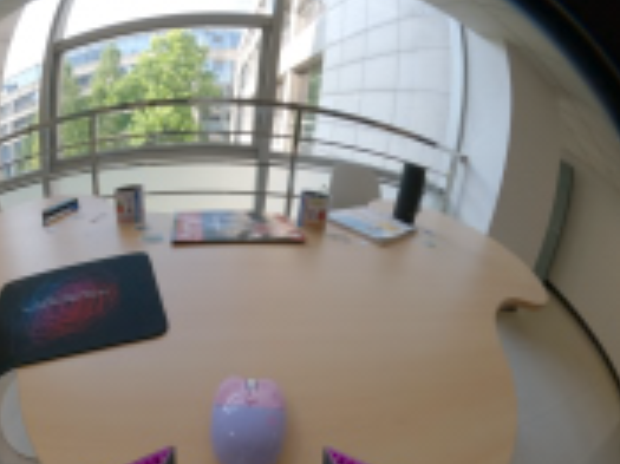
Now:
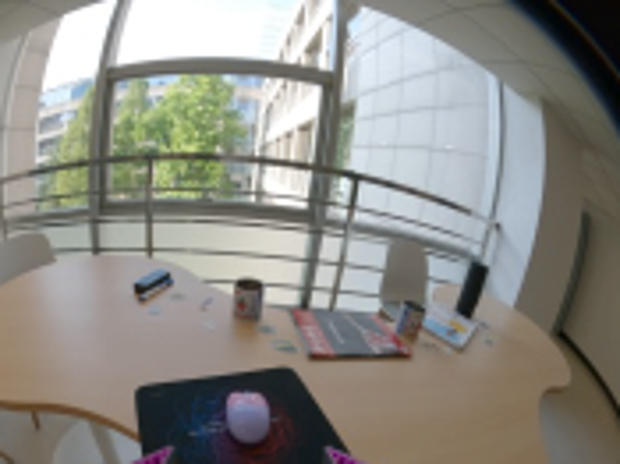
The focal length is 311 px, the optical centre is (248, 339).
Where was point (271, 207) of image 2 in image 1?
[214, 144]
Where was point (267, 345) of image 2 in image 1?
[138, 239]
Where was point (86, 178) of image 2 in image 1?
[37, 142]
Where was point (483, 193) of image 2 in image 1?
[448, 127]
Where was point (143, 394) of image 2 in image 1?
[8, 287]
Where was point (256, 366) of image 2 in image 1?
[113, 255]
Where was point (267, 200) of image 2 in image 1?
[211, 138]
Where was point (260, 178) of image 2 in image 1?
[203, 119]
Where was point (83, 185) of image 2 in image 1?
[35, 149]
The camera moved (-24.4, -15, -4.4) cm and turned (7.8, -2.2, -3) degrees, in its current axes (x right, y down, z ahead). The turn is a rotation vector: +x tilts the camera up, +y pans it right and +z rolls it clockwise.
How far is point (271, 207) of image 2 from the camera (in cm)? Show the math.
In image 1: (214, 144)
Lens distortion: too large to triangulate
Estimated depth ≈ 191.7 cm
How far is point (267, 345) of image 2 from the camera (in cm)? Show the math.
In image 1: (138, 239)
Lens distortion: too large to triangulate
Estimated depth ≈ 66.9 cm
